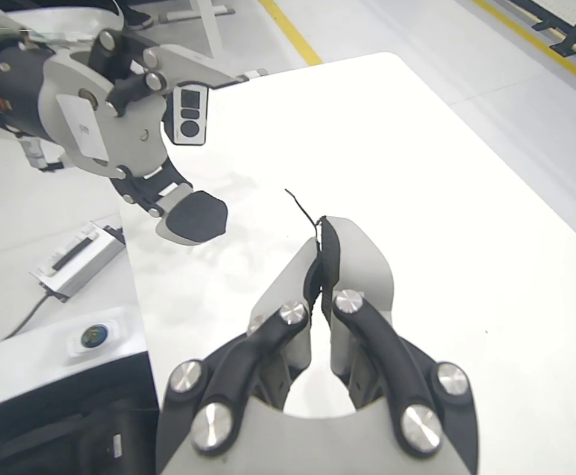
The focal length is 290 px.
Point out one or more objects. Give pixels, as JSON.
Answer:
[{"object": "zip tie", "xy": [300, 208]}]

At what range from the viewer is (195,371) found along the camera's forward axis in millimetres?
73

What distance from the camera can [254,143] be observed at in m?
0.449

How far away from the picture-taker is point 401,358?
64mm

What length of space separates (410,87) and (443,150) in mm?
170

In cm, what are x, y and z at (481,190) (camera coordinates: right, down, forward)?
(30.7, -7.5, 38.7)

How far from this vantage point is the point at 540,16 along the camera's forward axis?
1573 millimetres

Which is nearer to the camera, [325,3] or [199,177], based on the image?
[199,177]

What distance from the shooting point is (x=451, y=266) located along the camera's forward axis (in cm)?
33.7

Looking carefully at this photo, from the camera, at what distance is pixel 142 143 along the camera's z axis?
0.205 meters

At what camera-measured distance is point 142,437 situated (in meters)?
0.626

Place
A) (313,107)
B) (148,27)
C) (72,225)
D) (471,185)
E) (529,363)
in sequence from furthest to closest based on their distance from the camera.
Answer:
1. (148,27)
2. (72,225)
3. (313,107)
4. (471,185)
5. (529,363)

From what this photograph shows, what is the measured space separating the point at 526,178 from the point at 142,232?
5.000ft

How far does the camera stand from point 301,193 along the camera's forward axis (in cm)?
40.2

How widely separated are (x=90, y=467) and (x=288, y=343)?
756 millimetres

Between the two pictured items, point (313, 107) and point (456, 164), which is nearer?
point (456, 164)

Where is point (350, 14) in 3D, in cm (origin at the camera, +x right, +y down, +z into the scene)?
(43.2, -149.2, 177.5)

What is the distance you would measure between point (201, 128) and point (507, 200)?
1.432 ft
